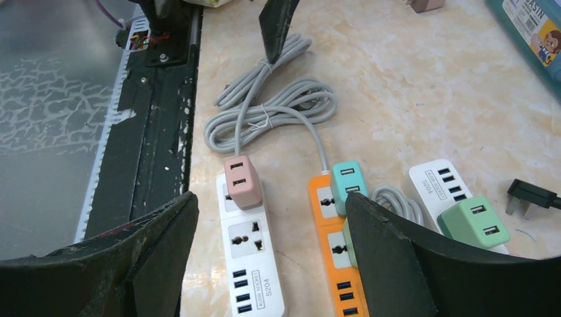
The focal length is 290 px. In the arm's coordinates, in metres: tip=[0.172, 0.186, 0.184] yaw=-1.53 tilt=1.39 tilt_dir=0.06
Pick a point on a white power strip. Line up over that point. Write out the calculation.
White power strip: pixel (252, 271)
Spot straight below the gripper: (289, 263)
Offset right in the picture ≈ -0.034 m
Offset up in the picture ≈ -0.013 m
Picture right, in the arm's axes = (cos(yaw), sin(yaw)) = (cos(-1.53), sin(-1.53)) = (0.041, -0.999)
Picture up, in the arm's axes = (-sin(yaw), cos(yaw)) = (0.999, 0.041)
Move = offset right · picture right + offset up · picture up = -0.034 · (0.041, -0.999) + (-0.013) · (0.999, 0.041) = (-0.014, 0.033) m
Target = tip + move = (0.172, 0.186) + (-0.014, 0.033) = (0.158, 0.219) m
Distance to move = √((-0.014)² + 0.033²) = 0.036 m
Already lined up (within 0.02 m)? 0.036 ≥ 0.02, so no
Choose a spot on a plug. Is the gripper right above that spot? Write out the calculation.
Plug: pixel (242, 178)
Spot straight below the gripper: (289, 263)
Offset right in the picture ≈ -0.039 m
Offset up in the picture ≈ 0.063 m
Picture right, in the arm's axes = (cos(yaw), sin(yaw)) = (cos(-1.53), sin(-1.53)) = (0.041, -0.999)
Picture up, in the arm's axes = (-sin(yaw), cos(yaw)) = (0.999, 0.041)
Move = offset right · picture right + offset up · picture up = -0.039 · (0.041, -0.999) + 0.063 · (0.999, 0.041) = (0.061, 0.042) m
Target = tip + move = (0.172, 0.186) + (0.061, 0.042) = (0.233, 0.228) m
Distance to move = √(0.061² + 0.042²) = 0.074 m
Lined up (within 0.02 m)? 0.074 ≥ 0.02, so no
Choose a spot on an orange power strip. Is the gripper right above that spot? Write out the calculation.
Orange power strip: pixel (343, 277)
Spot straight below the gripper: (289, 263)
Offset right in the picture ≈ 0.051 m
Offset up in the picture ≈ -0.019 m
Picture right, in the arm's axes = (cos(yaw), sin(yaw)) = (cos(-1.53), sin(-1.53)) = (0.041, -0.999)
Picture up, in the arm's axes = (-sin(yaw), cos(yaw)) = (0.999, 0.041)
Move = offset right · picture right + offset up · picture up = 0.051 · (0.041, -0.999) + (-0.019) · (0.999, 0.041) = (-0.017, -0.052) m
Target = tip + move = (0.172, 0.186) + (-0.017, -0.052) = (0.155, 0.134) m
Distance to move = √((-0.017)² + (-0.052)²) = 0.055 m
Lined up (within 0.02 m)? 0.055 ≥ 0.02, so no
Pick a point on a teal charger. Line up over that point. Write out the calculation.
Teal charger: pixel (347, 178)
Spot straight below the gripper: (289, 263)
Offset right in the picture ≈ 0.057 m
Offset up in the picture ≈ 0.058 m
Picture right, in the arm's axes = (cos(yaw), sin(yaw)) = (cos(-1.53), sin(-1.53)) = (0.041, -0.999)
Picture up, in the arm's axes = (-sin(yaw), cos(yaw)) = (0.999, 0.041)
Move = offset right · picture right + offset up · picture up = 0.057 · (0.041, -0.999) + 0.058 · (0.999, 0.041) = (0.060, -0.055) m
Target = tip + move = (0.172, 0.186) + (0.060, -0.055) = (0.232, 0.131) m
Distance to move = √(0.060² + (-0.055)²) = 0.081 m
Already lined up (within 0.02 m)? 0.081 ≥ 0.02, so no
